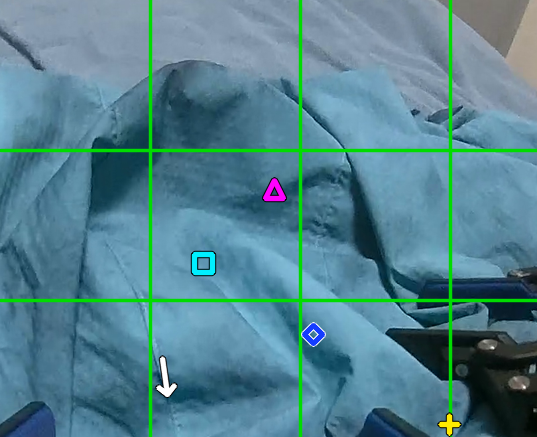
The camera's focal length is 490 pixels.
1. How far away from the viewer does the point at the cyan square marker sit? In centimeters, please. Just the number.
18.8
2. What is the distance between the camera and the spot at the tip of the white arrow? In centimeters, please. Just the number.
14.7
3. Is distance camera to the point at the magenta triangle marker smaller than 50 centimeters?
Yes.
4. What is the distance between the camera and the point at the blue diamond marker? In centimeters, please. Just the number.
17.0
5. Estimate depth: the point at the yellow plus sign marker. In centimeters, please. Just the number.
15.7
